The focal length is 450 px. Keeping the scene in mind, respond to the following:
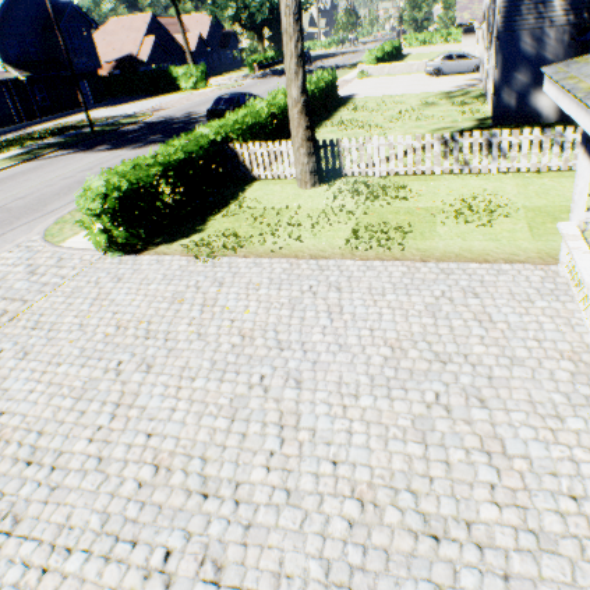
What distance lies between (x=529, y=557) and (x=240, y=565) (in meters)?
2.70

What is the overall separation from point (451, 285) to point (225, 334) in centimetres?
414

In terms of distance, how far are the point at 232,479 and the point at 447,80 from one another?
3210cm

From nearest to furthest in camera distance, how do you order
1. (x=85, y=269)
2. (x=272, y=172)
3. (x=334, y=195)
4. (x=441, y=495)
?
(x=441, y=495), (x=85, y=269), (x=334, y=195), (x=272, y=172)

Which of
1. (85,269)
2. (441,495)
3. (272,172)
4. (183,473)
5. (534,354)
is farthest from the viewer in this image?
(272,172)

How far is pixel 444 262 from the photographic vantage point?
874 centimetres

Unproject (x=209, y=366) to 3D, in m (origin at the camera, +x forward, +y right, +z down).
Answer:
(7.24, -1.28, 1.06)

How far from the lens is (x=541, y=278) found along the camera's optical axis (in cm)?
776

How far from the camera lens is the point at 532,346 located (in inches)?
251

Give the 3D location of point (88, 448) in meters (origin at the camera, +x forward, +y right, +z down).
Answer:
(6.25, -2.62, 1.92)

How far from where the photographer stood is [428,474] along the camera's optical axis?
5046mm

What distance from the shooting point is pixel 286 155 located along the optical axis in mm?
14325

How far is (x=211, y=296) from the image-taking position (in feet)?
29.6

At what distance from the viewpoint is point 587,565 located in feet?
13.3

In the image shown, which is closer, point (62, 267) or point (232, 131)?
point (62, 267)

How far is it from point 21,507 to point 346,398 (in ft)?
13.0

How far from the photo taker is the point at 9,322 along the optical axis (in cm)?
937

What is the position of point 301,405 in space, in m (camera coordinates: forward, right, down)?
(6.23, 0.13, 1.45)

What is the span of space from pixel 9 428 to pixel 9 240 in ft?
27.8

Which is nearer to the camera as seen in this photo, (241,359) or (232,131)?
(241,359)

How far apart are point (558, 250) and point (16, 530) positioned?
9451mm

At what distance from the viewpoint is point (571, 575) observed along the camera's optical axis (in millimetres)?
4014

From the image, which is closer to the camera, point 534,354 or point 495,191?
point 534,354
